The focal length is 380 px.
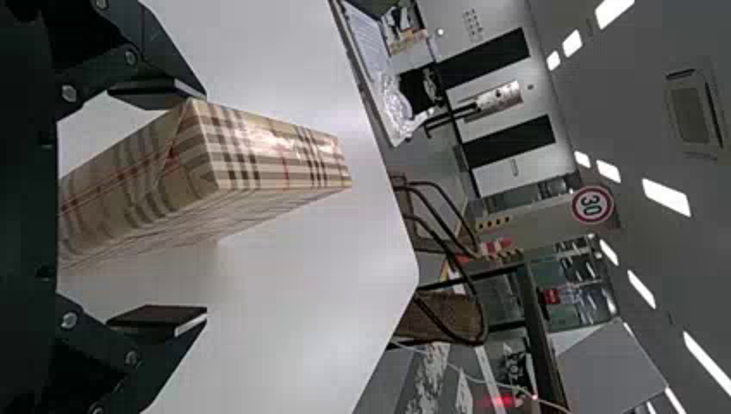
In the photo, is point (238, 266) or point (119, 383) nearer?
point (119, 383)

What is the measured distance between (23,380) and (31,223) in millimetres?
36

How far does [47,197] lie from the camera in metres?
0.091

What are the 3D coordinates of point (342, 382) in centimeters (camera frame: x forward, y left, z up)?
(36.6, 2.9, -17.4)

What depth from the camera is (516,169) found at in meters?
7.648

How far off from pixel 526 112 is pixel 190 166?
8378 millimetres

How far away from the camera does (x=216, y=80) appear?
32.2cm

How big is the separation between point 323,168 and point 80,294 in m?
0.142

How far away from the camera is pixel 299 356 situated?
0.323 metres

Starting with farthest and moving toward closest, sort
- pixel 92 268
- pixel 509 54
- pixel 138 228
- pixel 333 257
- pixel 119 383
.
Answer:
pixel 509 54
pixel 333 257
pixel 92 268
pixel 138 228
pixel 119 383

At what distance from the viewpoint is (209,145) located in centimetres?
13.7

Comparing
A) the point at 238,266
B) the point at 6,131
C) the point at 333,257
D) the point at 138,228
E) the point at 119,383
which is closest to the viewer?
the point at 6,131

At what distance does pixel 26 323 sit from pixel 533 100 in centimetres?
846.9

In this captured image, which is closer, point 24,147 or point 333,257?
point 24,147

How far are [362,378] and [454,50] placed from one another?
7.562 meters

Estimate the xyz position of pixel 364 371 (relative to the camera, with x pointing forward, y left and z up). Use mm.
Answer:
(406, 7, -181)

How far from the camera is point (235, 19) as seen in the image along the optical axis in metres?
0.372

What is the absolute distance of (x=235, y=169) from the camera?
14.5cm

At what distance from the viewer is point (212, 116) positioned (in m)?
0.143

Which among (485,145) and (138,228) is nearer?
(138,228)

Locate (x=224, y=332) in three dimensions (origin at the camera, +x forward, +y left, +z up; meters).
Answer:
(0.263, 0.103, -0.090)

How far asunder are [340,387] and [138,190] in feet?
0.958

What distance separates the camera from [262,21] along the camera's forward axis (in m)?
0.417
